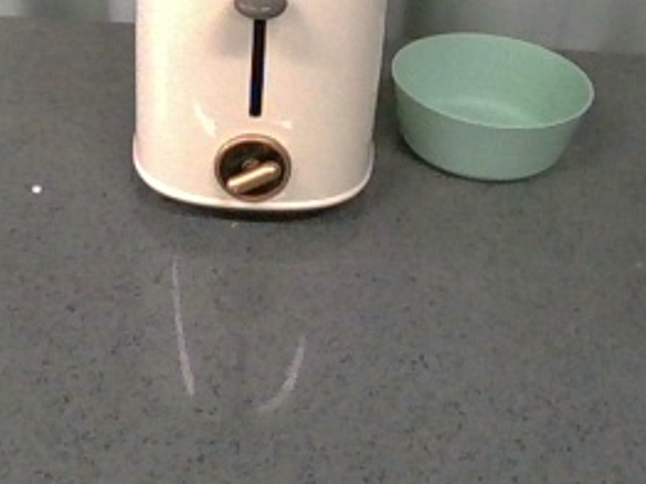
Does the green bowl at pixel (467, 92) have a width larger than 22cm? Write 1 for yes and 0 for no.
0
